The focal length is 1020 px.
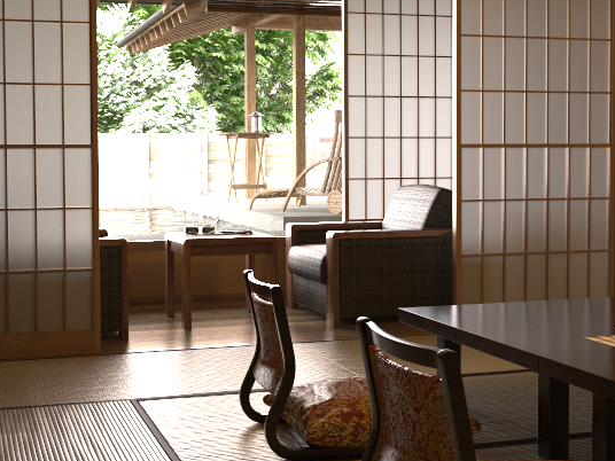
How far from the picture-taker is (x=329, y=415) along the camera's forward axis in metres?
3.19

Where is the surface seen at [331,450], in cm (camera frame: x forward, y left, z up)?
(320, -7, -68)

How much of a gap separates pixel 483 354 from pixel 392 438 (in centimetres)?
256

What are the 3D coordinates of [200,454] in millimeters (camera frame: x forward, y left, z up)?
(3230, 340, -708)

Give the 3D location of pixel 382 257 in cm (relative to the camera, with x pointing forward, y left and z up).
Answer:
(571, -42, -15)

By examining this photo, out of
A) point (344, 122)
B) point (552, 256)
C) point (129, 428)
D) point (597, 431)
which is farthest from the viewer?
point (552, 256)

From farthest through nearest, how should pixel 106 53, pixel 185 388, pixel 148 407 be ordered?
1. pixel 106 53
2. pixel 185 388
3. pixel 148 407

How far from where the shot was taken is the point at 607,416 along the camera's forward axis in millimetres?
2892

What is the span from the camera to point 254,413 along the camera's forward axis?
3592 mm

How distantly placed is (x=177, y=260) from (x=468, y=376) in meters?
2.79

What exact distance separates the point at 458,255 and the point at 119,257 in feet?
5.89

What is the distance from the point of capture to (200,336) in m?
5.37

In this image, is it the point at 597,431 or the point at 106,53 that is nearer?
the point at 597,431

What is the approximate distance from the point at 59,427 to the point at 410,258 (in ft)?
8.81

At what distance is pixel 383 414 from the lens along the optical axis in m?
2.49

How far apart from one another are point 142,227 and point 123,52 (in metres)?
8.78

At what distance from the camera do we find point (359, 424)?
3.18m

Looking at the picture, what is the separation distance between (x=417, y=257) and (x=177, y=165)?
7444 mm

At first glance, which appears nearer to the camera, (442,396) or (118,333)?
(442,396)

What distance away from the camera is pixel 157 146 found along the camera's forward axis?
41.7 ft

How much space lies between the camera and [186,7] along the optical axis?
27.2ft

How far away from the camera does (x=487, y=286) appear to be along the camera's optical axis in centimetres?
835

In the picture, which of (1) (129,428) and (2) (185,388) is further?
(2) (185,388)
